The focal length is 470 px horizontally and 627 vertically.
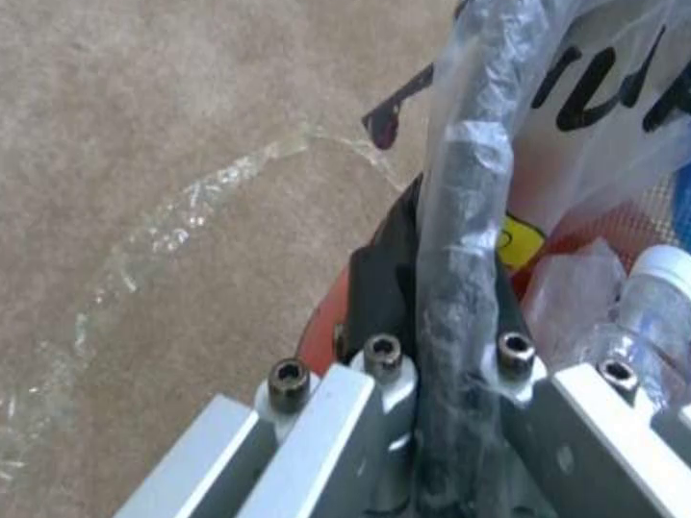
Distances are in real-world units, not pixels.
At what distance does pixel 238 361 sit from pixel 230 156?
0.594 ft

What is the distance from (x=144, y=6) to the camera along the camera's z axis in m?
0.577

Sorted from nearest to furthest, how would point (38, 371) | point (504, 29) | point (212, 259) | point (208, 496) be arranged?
point (208, 496) → point (504, 29) → point (38, 371) → point (212, 259)

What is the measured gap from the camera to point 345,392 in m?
0.086

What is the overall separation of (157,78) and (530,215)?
1.621ft

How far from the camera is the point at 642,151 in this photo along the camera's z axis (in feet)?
0.513

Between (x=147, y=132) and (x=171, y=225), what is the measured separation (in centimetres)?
9.1

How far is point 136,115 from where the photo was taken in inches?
20.50

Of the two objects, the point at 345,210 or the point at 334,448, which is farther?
the point at 345,210

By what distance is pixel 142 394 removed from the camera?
1.390 feet

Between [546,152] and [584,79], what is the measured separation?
0.073 feet

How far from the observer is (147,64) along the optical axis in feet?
1.802

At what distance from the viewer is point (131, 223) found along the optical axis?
0.476 meters

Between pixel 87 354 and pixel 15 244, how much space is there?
0.334ft

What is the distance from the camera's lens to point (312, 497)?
0.228ft

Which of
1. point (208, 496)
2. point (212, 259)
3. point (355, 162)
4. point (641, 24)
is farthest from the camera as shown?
point (355, 162)

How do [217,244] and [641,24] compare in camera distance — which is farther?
[217,244]

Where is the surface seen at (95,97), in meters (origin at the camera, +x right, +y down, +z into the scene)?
(-0.266, -0.130, 0.514)

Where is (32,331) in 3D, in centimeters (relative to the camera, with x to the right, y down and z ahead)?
(-26.5, 4.6, 41.5)

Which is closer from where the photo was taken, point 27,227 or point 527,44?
point 527,44

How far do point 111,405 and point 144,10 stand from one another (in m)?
0.362

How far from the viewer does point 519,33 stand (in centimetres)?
10.0

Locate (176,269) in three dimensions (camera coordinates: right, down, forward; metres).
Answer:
(-0.165, 0.007, 0.473)
